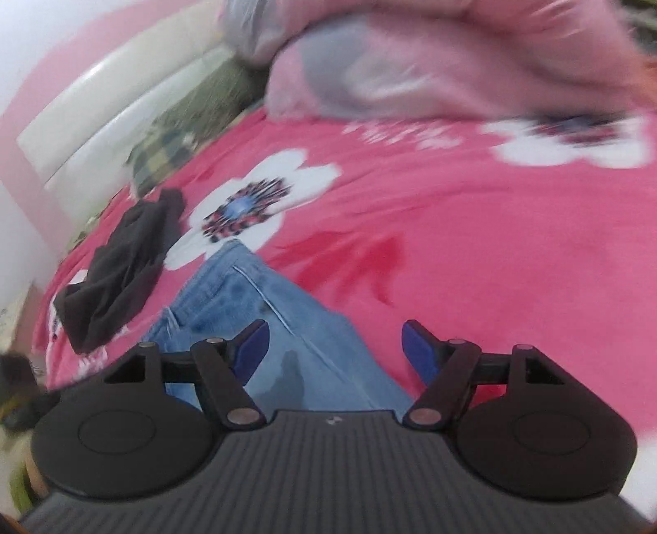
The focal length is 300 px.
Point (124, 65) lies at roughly 24.6 inches from the camera.
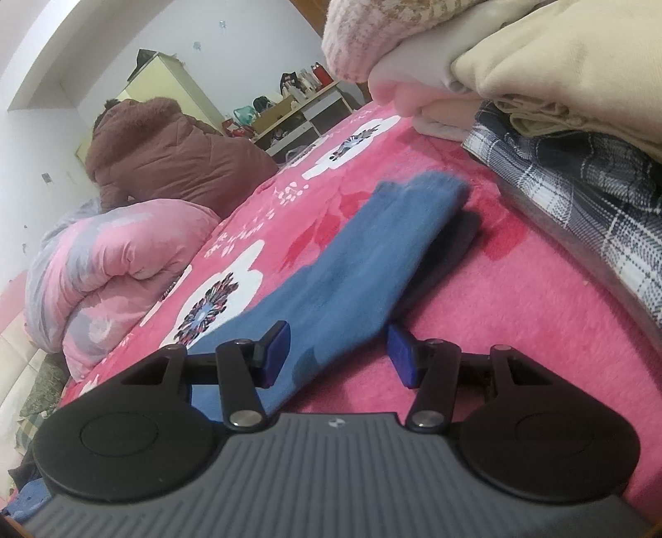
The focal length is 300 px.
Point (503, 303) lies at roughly 5.0 inches from the camera.
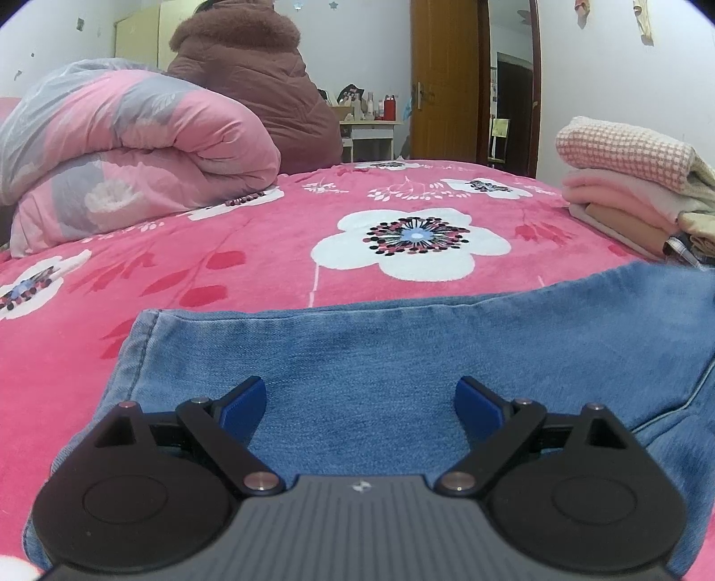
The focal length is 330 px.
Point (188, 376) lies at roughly 5.7 inches from the camera.
